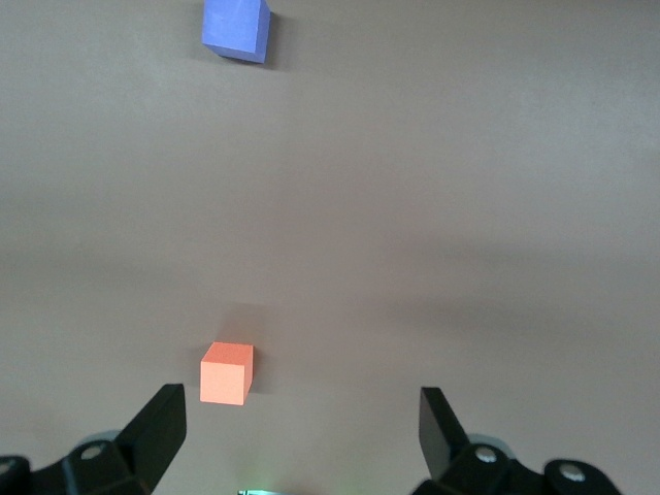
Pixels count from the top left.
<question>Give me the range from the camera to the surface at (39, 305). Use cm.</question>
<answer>58.1</answer>
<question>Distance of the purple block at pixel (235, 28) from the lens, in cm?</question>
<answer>43.2</answer>
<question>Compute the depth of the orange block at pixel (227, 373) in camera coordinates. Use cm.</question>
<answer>54.6</answer>
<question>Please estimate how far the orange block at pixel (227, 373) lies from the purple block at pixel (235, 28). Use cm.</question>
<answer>42.9</answer>
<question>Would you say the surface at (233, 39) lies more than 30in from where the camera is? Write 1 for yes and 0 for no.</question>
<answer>0</answer>
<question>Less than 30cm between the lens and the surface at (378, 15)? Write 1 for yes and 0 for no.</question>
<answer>0</answer>
